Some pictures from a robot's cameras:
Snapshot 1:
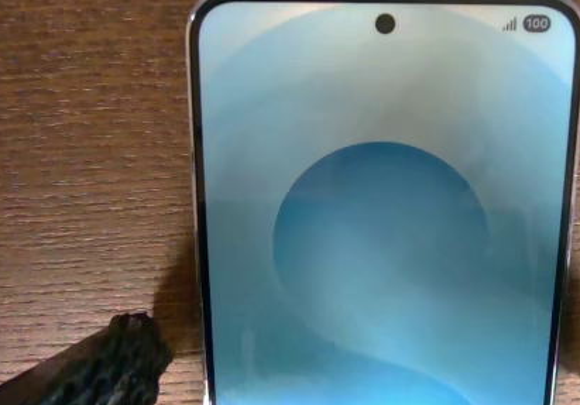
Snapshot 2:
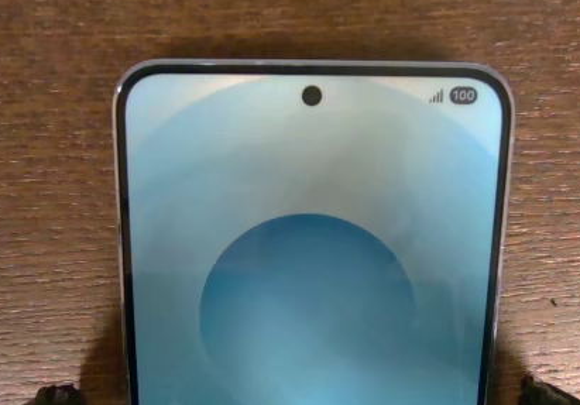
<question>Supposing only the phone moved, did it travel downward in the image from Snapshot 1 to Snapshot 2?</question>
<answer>Yes</answer>
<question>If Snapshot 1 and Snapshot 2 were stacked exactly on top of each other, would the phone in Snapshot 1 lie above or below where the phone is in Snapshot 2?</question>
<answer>Above</answer>
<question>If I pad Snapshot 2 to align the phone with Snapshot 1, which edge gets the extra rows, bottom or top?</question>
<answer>Bottom</answer>
